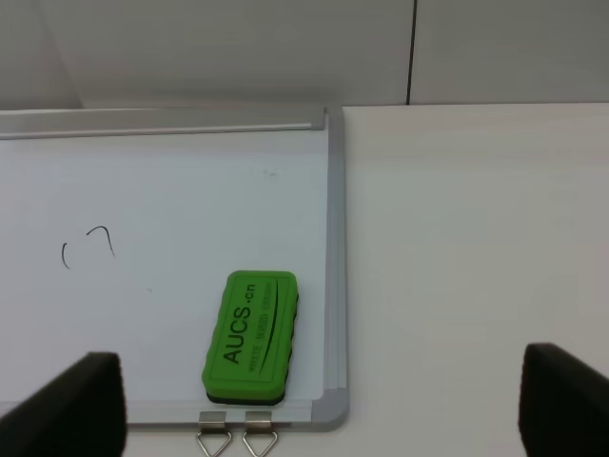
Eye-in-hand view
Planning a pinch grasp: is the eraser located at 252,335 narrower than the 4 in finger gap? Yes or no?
yes
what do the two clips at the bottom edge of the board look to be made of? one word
Metal
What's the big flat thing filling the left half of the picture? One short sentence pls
It's a whiteboard with a grey frame.
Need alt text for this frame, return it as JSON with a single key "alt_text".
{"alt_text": "A green AUCS whiteboard eraser resting on a small framed whiteboard with a few dark marks, on a pale tabletop, with dark blurred gripper tips at the lower corners."}
